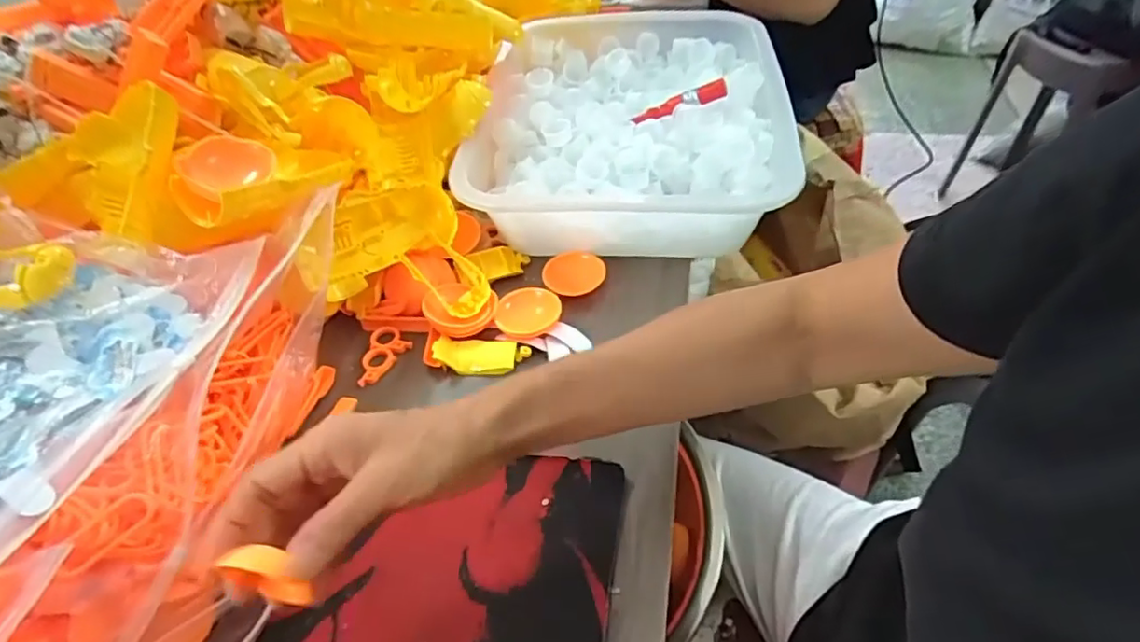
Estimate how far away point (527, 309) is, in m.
0.51
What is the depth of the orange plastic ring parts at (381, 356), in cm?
51.3
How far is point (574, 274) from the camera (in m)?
0.55
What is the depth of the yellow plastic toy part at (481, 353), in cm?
49.6
